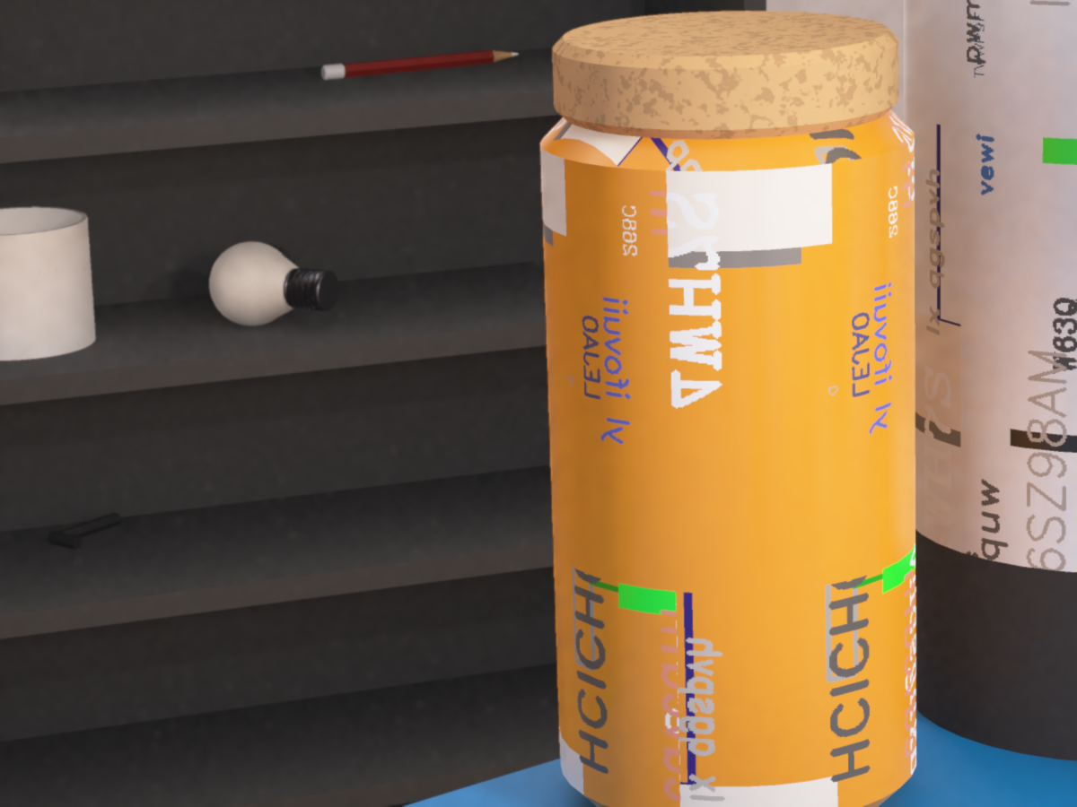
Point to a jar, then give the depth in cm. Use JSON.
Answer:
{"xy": [731, 410], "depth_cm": 58.7}

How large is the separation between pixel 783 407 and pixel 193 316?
150.0cm

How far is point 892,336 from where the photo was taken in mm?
599

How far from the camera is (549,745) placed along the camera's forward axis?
6.916 ft

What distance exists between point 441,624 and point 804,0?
1.771 metres

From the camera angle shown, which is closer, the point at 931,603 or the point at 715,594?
the point at 715,594

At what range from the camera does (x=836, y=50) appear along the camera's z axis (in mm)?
581

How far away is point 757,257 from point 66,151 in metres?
1.355

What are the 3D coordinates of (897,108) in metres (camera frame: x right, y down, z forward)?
(0.426, -0.350, 3.821)

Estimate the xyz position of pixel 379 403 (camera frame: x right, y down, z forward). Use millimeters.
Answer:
(-108, 0, 2181)

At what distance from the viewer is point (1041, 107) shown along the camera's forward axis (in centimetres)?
62.1

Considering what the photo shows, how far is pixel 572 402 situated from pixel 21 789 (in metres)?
1.515

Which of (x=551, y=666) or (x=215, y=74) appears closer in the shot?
(x=215, y=74)

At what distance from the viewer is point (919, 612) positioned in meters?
0.675

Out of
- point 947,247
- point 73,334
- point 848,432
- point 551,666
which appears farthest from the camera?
point 551,666

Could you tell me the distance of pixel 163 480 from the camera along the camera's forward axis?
7.036ft

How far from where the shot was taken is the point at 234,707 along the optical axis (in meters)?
2.197

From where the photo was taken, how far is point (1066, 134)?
2.033ft
